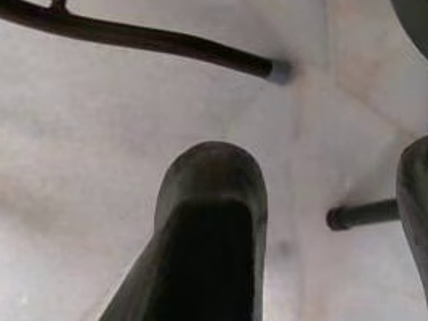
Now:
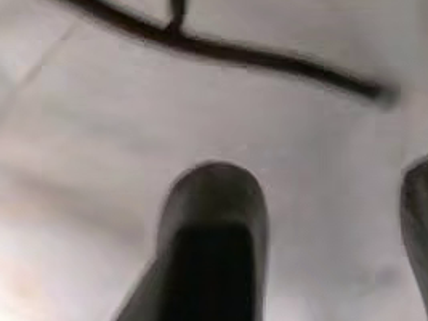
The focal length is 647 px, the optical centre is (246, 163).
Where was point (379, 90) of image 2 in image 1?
[273, 66]
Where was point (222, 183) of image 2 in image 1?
on the gripper
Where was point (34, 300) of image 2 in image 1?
out of view
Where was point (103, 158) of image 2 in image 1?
[4, 142]
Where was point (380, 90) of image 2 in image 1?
[275, 66]
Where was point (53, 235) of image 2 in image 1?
out of view
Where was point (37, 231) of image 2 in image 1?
out of view
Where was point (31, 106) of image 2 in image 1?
out of view
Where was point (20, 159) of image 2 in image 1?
out of view
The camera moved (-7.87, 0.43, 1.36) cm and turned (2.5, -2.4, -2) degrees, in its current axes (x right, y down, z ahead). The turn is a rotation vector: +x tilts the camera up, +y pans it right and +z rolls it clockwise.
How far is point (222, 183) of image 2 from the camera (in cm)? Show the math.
In image 1: it moves with the camera, so can't triangulate
Depth ≈ 9.7 cm
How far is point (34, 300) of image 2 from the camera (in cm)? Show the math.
In image 1: out of view, so can't triangulate
Depth ≈ 67.9 cm
